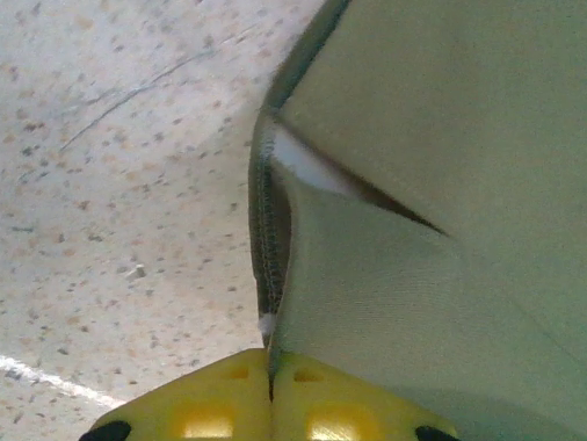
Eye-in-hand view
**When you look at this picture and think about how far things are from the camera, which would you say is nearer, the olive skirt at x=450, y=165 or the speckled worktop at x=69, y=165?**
The speckled worktop

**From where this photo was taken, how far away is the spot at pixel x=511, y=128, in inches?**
9.5 in

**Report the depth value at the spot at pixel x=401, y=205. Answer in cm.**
22.0 cm

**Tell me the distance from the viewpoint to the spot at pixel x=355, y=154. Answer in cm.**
20.3 cm

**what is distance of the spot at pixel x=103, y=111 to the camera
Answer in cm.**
15.4 cm

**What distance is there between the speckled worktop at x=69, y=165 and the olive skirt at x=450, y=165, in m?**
0.172 m

